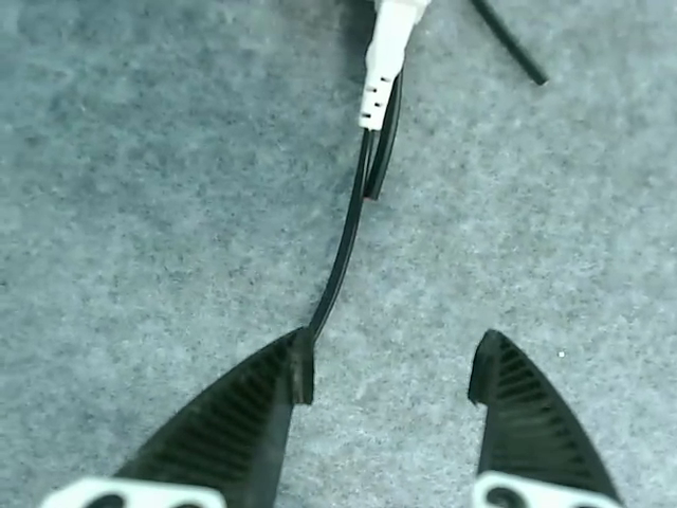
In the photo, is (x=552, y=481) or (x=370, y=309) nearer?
(x=552, y=481)

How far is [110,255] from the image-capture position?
16.3 centimetres

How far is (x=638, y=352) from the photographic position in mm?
174

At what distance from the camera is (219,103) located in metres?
0.15

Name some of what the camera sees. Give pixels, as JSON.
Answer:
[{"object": "black cord", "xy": [344, 243]}]

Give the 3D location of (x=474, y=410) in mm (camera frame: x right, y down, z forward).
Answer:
(46, 58, 178)

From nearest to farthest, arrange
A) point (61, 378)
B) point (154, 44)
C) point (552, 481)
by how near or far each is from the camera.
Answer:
point (552, 481) < point (154, 44) < point (61, 378)

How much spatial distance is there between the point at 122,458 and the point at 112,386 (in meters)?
0.03

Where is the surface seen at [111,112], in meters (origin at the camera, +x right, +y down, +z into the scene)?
(-0.077, -0.046, 0.154)

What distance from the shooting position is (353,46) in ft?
0.50

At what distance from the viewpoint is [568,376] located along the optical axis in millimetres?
175

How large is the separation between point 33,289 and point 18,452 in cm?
6.3

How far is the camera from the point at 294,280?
0.17 metres

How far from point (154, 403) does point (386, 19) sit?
14.9 cm

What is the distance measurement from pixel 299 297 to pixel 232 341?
29 millimetres

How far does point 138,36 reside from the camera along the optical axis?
150mm

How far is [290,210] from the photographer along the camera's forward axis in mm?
161
